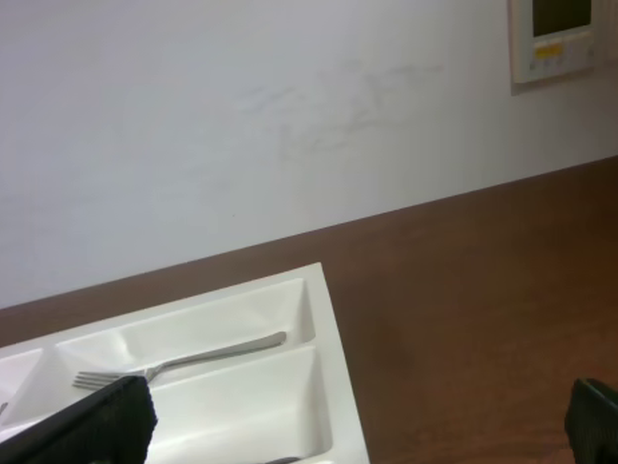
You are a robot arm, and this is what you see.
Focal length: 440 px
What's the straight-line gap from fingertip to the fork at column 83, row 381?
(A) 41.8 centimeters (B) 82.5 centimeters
(A)
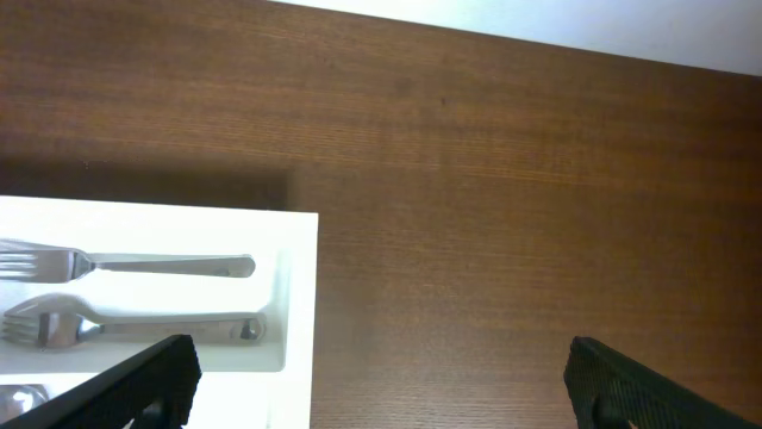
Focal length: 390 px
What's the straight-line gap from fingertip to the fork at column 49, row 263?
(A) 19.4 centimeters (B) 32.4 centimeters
(B)
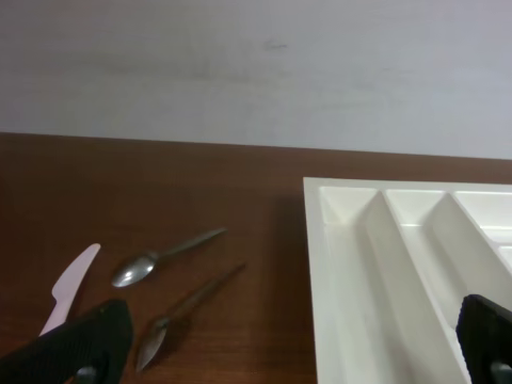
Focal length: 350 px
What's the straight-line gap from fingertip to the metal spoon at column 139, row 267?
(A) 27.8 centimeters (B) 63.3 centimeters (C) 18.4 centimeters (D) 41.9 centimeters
(A)
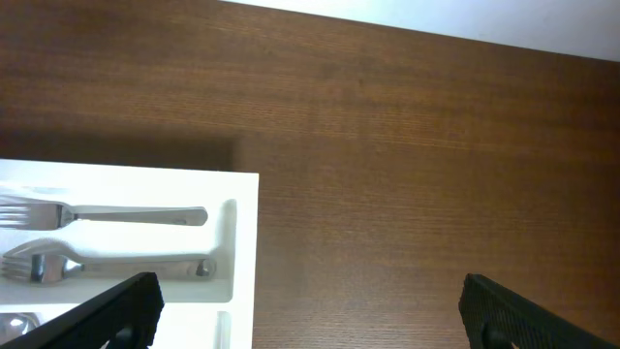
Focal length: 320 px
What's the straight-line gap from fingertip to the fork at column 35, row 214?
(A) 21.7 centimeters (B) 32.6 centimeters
(B)
